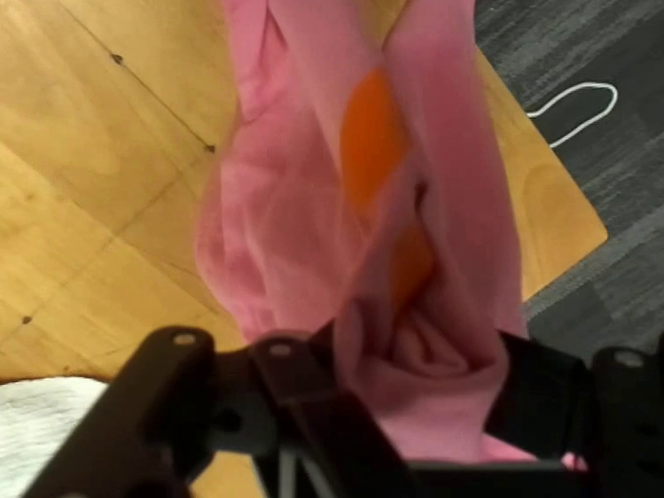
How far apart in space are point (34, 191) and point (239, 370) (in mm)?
271

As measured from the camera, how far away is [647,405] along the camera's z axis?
107 mm

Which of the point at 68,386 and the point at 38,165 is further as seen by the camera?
the point at 68,386

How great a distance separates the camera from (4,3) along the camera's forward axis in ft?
0.968

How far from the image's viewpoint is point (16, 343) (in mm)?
381

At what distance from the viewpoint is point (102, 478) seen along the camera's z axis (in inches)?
3.48

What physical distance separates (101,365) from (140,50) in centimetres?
19.9

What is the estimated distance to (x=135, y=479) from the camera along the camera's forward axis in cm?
8.9

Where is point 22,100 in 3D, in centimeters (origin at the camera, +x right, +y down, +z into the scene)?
(-15.8, -7.6, 31.7)

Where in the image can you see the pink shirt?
[284,207]

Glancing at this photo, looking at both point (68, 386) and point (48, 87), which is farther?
point (68, 386)

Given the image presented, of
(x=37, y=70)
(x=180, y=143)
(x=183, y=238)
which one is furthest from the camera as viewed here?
(x=183, y=238)

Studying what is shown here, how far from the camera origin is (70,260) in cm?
36.5

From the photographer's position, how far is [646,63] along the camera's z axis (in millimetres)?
1419

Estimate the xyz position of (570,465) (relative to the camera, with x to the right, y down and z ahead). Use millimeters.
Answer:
(33, 30, 96)

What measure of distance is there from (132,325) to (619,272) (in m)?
1.533

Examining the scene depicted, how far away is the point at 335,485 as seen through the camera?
0.279ft

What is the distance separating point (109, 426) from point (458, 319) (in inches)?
3.05
